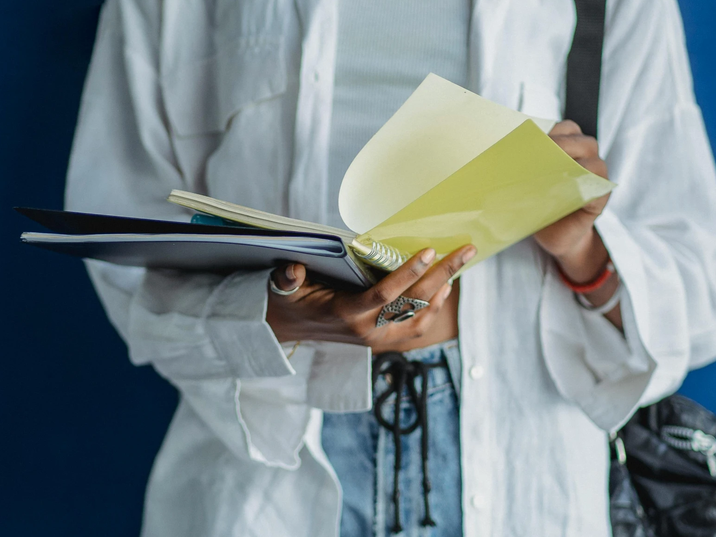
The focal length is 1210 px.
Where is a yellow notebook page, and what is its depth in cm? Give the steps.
Position in the image: (494, 198)
Endpoints: (376, 240), (584, 168)
Span in pixels = √((584 - 376)² + (240 - 168)²) = 220 px
Actual span ≈ 17.1 cm
Distance = focal length · actual span / span in pixels = 1210 · 17.1 / 220 = 94.0 cm
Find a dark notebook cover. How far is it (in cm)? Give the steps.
Position in the image: (190, 244)
Endpoints: (22, 234), (370, 280)
Span in pixels = √((370 - 22)² + (280 - 234)²) = 351 px
Actual span ≈ 26.7 cm
Distance = focal length · actual span / span in pixels = 1210 · 26.7 / 351 = 92.0 cm
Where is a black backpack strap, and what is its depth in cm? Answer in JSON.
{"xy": [589, 17], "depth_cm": 123.6}
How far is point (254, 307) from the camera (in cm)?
104.9
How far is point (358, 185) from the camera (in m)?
0.955
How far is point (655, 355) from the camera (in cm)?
117.1
